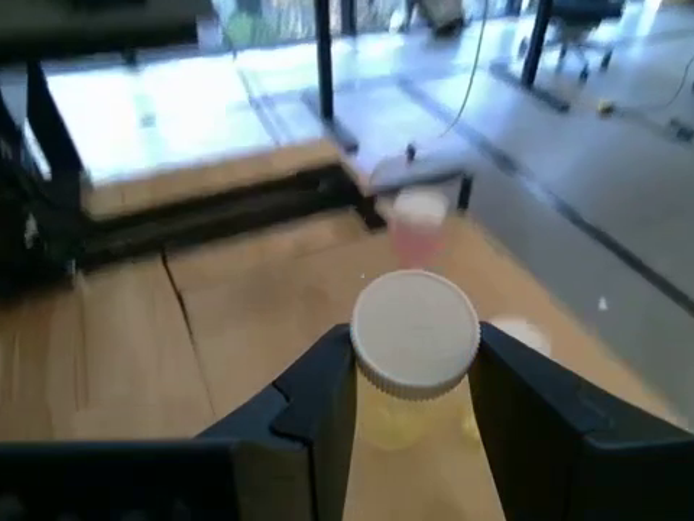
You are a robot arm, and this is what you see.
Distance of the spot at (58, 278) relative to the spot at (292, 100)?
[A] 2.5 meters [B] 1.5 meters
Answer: A
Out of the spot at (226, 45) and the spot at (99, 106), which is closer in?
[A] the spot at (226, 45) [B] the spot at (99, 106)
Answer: B
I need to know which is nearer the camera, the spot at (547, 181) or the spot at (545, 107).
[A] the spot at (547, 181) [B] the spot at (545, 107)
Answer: A
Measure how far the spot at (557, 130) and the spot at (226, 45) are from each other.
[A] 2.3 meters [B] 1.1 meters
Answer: A
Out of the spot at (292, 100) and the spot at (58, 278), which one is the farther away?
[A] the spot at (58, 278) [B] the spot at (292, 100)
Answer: B
